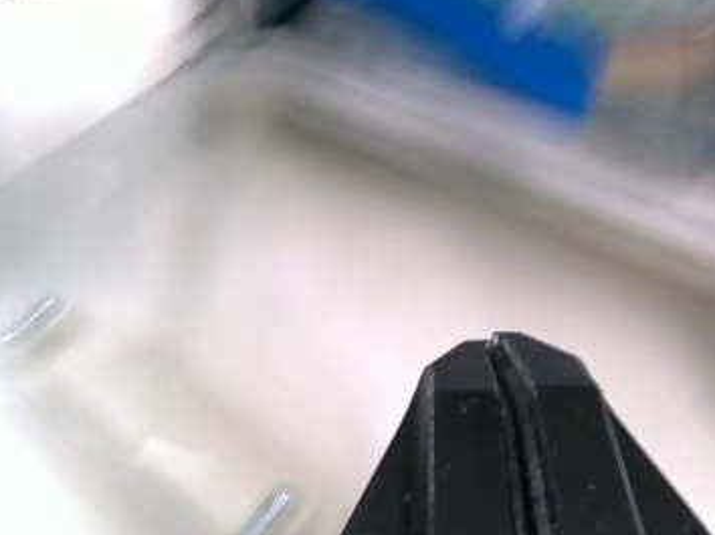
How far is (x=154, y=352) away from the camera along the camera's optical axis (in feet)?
0.824

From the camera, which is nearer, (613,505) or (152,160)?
(613,505)

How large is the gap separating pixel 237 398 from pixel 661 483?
17.4 cm

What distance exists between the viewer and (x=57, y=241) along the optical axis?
0.313 meters

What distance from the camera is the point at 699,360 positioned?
0.197 m

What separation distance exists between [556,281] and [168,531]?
0.411 ft

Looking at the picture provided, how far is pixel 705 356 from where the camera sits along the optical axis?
0.198m

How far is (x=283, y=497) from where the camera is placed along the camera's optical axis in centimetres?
19.8

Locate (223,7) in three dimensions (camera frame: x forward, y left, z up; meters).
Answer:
(0.306, 0.048, 0.096)

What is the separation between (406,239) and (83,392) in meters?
0.109

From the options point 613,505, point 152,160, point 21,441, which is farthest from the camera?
point 152,160

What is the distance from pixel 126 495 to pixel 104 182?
0.158m

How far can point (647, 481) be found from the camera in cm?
6.5

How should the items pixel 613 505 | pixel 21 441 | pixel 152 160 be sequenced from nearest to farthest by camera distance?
pixel 613 505 < pixel 21 441 < pixel 152 160

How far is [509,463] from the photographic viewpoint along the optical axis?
0.067 m

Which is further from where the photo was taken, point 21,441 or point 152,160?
point 152,160

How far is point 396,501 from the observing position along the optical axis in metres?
0.068

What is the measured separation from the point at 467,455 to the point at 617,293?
16.6 cm

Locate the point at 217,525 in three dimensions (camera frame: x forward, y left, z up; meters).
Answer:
(0.197, 0.034, -0.063)

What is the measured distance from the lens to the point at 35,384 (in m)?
0.254

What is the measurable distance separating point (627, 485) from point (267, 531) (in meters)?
0.142

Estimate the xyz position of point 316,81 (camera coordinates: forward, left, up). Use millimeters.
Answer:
(281, 14, 64)
